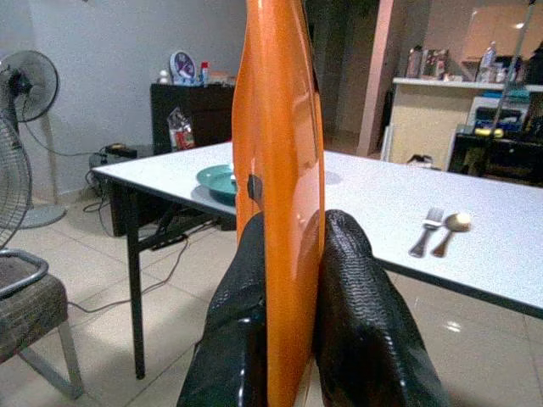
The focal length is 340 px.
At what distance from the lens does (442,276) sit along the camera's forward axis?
0.450 m

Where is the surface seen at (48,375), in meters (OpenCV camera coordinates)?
(-0.629, 0.497, 0.984)

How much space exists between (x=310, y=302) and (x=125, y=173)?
79.3 centimetres

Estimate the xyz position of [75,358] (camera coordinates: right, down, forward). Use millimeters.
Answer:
(-528, 428, 935)

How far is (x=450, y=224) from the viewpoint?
0.585 metres

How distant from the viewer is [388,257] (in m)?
0.484

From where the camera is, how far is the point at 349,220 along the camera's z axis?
8.8 centimetres

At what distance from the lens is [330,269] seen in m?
0.068

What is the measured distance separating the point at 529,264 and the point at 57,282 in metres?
0.974

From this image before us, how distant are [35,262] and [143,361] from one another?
0.408 meters

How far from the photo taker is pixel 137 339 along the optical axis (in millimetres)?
959

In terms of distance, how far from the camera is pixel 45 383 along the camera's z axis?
3.203 ft

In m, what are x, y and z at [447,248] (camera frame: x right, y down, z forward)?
(0.265, 0.074, 0.517)

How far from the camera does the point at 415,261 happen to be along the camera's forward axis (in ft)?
1.568

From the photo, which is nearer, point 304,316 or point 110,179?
point 304,316

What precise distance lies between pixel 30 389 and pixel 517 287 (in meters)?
1.176

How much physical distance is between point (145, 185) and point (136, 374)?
0.637 metres

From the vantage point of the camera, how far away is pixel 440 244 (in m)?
0.529

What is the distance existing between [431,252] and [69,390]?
1.014 metres
